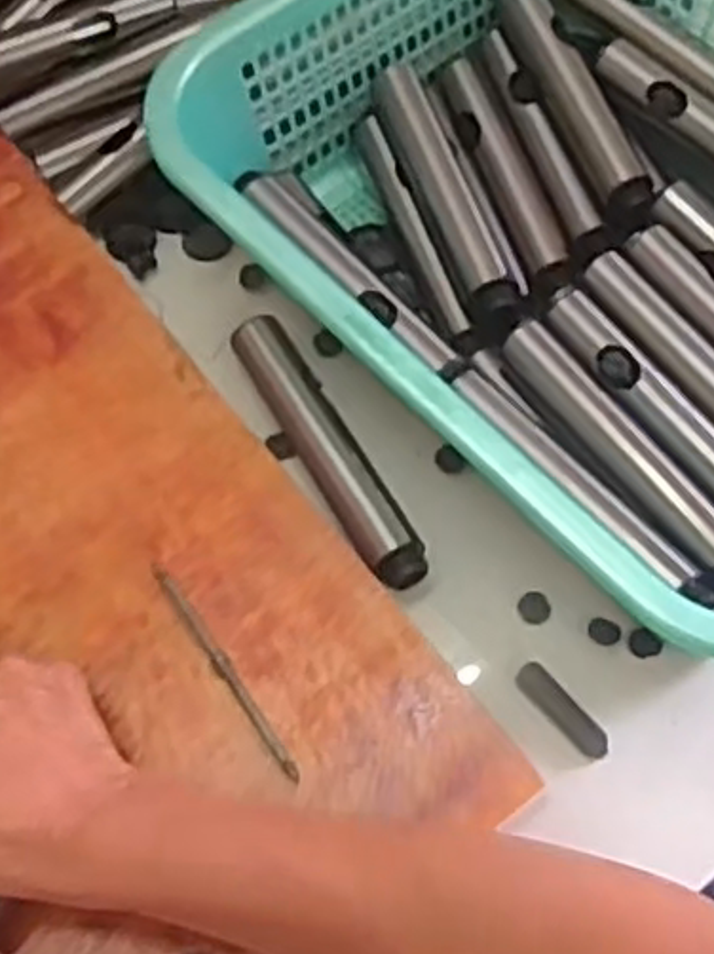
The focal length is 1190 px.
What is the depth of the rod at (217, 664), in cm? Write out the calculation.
Endpoints: (157, 569), (298, 782)
Real size ≈ 10.9 cm
Size in the image = √((298 - 157)² + (782 - 569)²) = 255 px
Distance = focal length · real size / size in the image = 1190 · 10.9 / 255 = 50.9 cm
